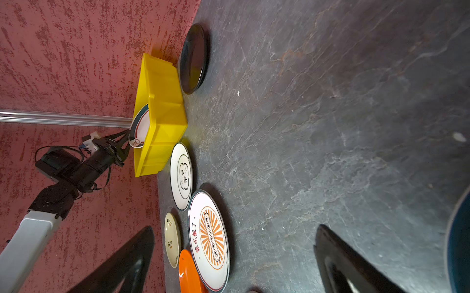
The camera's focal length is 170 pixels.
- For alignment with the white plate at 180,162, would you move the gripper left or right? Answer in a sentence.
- The side of the gripper that the white plate at 180,162 is on is the left.
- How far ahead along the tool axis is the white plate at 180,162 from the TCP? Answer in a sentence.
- The approach depth from the fingertips to the white plate at 180,162 is about 359 millimeters.
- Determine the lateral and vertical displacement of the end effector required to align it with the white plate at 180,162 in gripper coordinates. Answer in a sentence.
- The alignment correction needed for the white plate at 180,162 in the gripper's frame is 151 millimeters left and 186 millimeters down.
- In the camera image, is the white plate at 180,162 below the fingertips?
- No.
